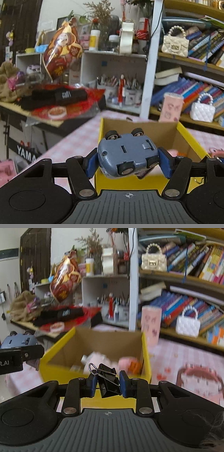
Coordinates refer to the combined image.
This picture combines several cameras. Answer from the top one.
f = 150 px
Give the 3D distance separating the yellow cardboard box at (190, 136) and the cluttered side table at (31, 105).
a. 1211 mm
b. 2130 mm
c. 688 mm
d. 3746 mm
c. 688 mm
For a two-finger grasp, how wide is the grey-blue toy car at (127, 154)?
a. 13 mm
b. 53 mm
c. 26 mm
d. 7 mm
b. 53 mm
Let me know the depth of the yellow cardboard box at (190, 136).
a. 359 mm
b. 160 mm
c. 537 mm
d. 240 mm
a. 359 mm
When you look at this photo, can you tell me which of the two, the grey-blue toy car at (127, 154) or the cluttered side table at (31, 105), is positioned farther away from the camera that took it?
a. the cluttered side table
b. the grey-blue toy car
a. the cluttered side table
